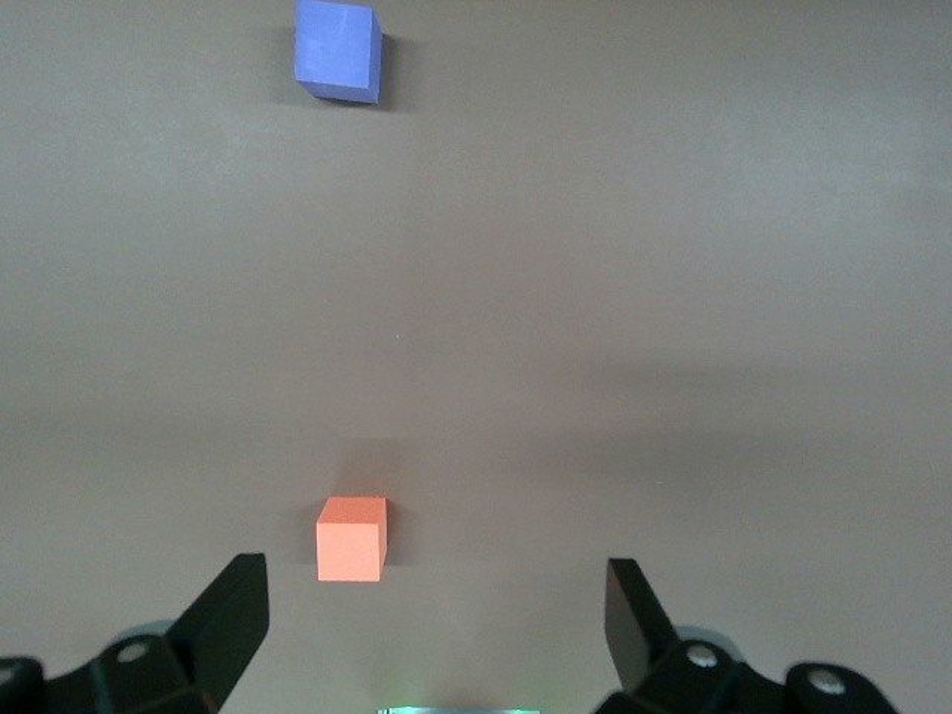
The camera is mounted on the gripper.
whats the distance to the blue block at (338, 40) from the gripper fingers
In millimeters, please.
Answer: 439 millimeters
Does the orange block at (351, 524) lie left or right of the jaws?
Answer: left
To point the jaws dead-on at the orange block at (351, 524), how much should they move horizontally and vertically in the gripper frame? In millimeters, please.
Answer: 110 millimeters to the left, 145 millimeters down
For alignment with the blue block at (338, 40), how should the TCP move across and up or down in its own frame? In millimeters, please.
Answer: 99 millimeters to the left, 278 millimeters up
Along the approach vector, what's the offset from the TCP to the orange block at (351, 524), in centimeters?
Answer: 38.1 centimeters
